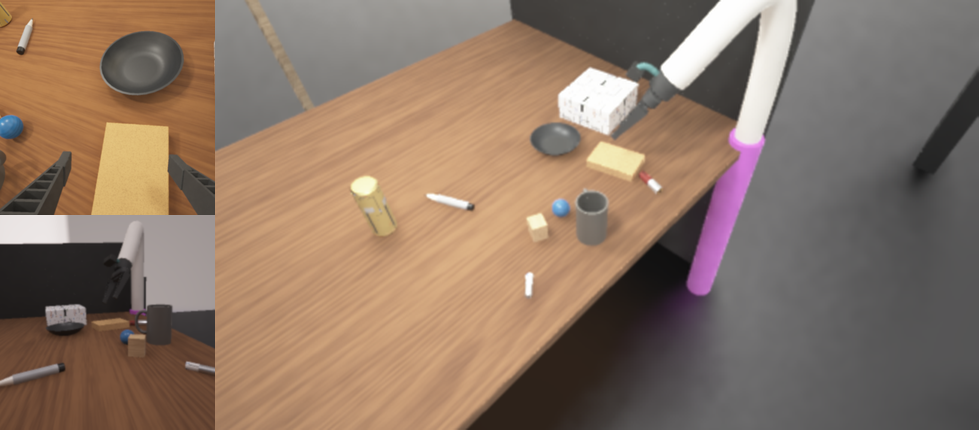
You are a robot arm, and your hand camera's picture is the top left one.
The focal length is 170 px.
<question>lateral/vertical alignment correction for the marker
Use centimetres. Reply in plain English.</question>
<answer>The horizontal and vertical correction to target the marker is 20.6 cm left and 16.6 cm up.</answer>
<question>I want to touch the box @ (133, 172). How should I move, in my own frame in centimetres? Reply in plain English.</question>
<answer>The displacement from the fingertips to the box @ (133, 172) in the end-effector frame is 2.3 cm right, 4.6 cm down and 6.2 cm forward.</answer>
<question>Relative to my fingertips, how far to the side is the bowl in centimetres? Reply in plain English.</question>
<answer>I need to move sideways to line up with the bowl, and the move is 5.6 cm right.</answer>
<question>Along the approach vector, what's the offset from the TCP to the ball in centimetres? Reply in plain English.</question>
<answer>Counting only the direction the gripper points, the ball is ahead of the jaw tips by 13.5 cm.</answer>
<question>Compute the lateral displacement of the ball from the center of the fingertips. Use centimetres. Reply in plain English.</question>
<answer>To be in line with the ball, the fingertips should slide 16.3 cm left.</answer>
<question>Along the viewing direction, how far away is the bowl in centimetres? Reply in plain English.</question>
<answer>The distance from the camera to the bowl comes out to 29.4 cm.</answer>
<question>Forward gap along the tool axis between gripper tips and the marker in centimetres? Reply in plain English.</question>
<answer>Along the tool axis, the marker sits beyond the tool tip by 30.6 cm.</answer>
